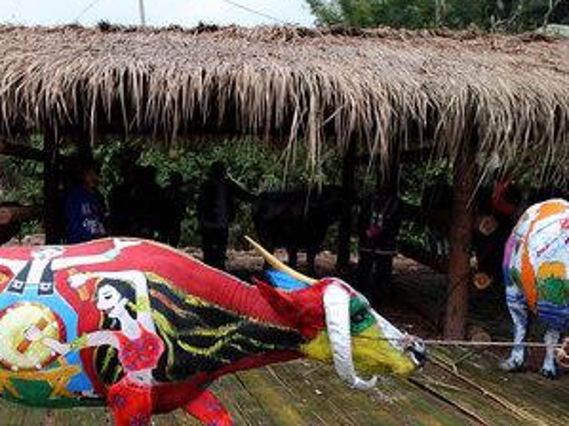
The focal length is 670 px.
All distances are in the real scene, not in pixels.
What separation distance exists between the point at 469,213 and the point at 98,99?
3.24 meters

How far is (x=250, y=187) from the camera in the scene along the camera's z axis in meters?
13.1

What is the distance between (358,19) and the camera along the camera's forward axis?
1870cm

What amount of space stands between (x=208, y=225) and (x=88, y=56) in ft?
10.3

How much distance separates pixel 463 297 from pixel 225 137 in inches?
138

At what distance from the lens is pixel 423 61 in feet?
20.0

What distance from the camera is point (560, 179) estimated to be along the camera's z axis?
7650mm

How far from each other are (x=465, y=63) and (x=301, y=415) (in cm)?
357

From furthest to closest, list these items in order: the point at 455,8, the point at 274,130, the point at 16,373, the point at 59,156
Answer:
1. the point at 455,8
2. the point at 59,156
3. the point at 274,130
4. the point at 16,373

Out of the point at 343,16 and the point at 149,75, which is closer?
the point at 149,75

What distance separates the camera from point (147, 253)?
105 inches

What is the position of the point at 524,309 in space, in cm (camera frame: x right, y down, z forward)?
(175, 72, 523)

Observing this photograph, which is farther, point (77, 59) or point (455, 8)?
point (455, 8)

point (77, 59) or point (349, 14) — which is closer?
point (77, 59)

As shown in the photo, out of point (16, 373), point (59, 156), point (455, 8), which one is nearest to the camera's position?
point (16, 373)

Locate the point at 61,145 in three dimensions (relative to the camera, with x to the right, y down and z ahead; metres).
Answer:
(-3.24, -0.99, 9.43)

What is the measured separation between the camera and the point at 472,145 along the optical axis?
5758mm

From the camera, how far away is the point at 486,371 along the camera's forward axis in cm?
518

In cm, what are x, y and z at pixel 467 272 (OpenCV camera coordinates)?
(151, 52, 592)

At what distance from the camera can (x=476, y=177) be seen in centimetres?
592

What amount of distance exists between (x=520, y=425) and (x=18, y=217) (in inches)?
163

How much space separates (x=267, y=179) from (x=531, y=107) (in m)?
7.05

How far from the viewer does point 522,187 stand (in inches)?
332
